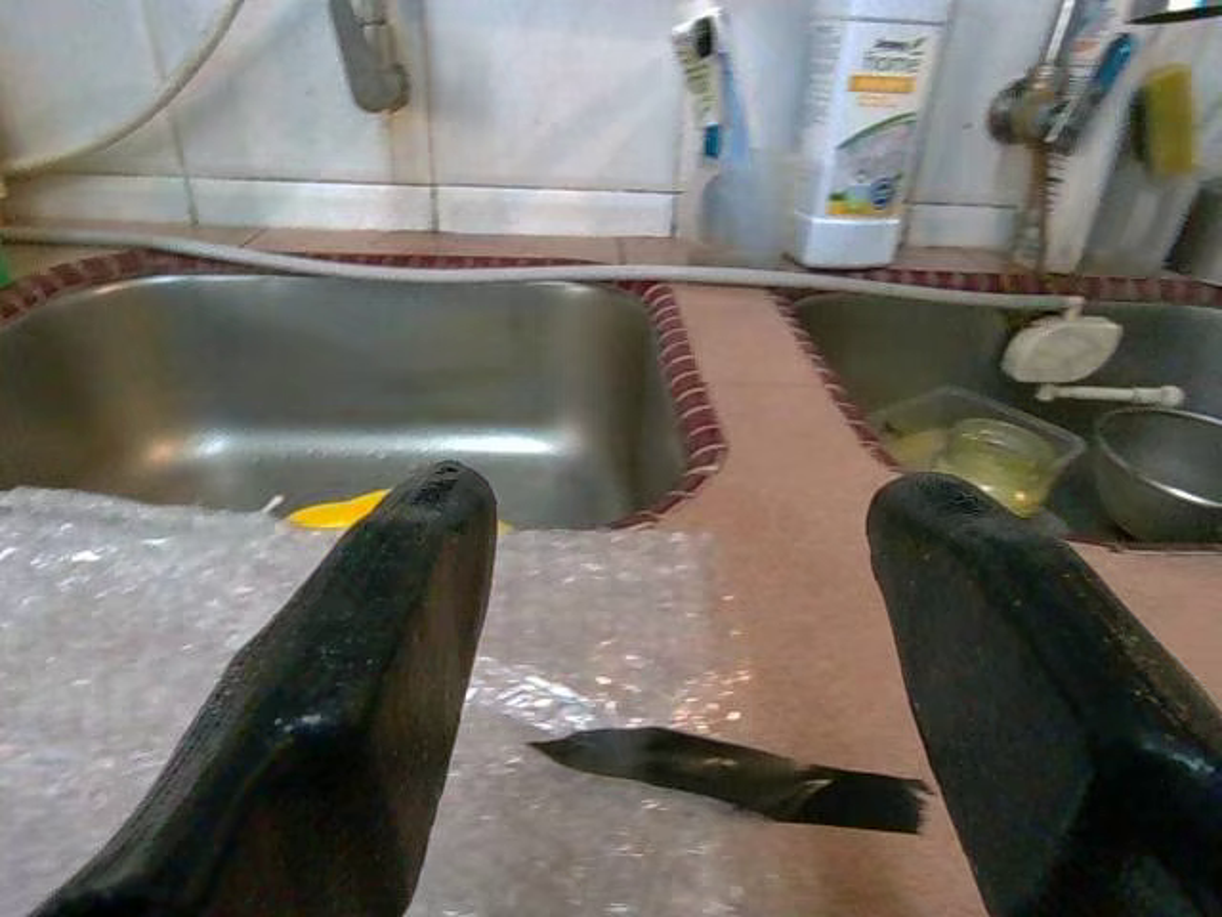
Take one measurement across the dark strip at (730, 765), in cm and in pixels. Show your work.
Actual size ≈ 1.5 cm
Opposite edges: (723, 800), (735, 744)
Apparent size = √((735 − 723)² + (800 − 744)²) = 57 px
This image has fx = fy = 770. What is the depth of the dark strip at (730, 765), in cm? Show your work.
Distance = focal length × actual size ÷ apparent size = 770 × 1.5 ÷ 57 = 20.3 cm
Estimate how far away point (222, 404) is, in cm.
58.4
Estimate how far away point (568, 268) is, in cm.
54.0
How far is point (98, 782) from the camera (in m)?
0.167
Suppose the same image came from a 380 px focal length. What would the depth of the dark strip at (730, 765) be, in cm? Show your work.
Distance = focal length × actual size ÷ apparent size = 380 × 1.5 ÷ 57 = 10.0 cm
